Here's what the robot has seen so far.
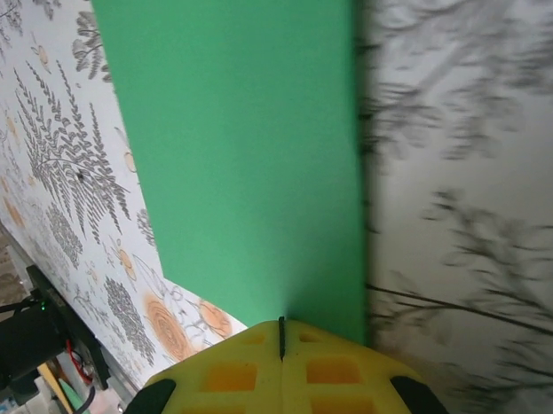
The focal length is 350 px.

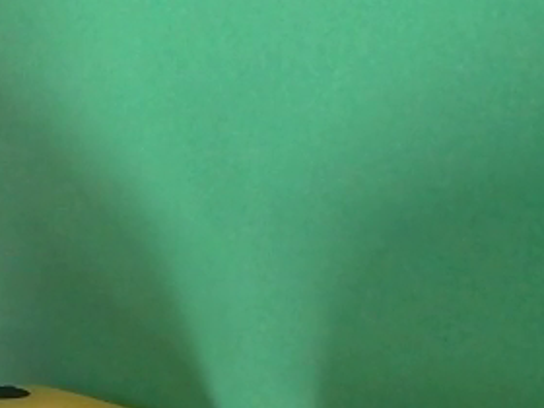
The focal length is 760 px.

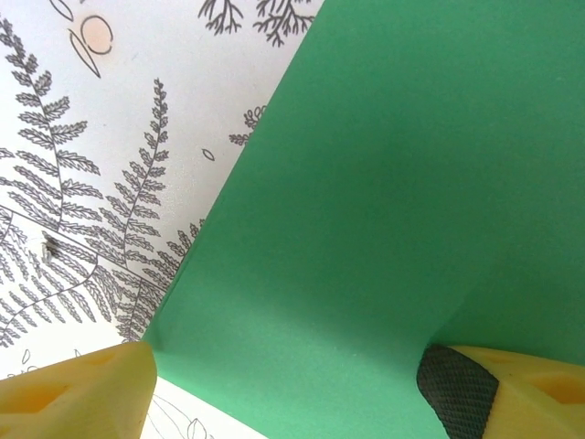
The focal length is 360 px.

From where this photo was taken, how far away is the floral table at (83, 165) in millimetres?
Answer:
approx. 85mm
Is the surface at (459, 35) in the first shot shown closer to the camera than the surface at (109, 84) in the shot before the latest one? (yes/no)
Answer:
yes
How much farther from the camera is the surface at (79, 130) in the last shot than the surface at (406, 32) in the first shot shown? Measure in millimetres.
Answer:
33mm
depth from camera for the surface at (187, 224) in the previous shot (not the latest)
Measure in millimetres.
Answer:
approx. 98mm
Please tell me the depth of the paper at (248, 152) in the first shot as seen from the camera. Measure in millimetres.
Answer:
approx. 83mm
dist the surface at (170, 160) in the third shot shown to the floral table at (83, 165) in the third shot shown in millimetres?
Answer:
approx. 23mm
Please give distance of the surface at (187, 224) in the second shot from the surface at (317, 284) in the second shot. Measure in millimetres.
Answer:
approx. 22mm
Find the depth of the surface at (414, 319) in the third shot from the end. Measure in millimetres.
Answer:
approx. 67mm
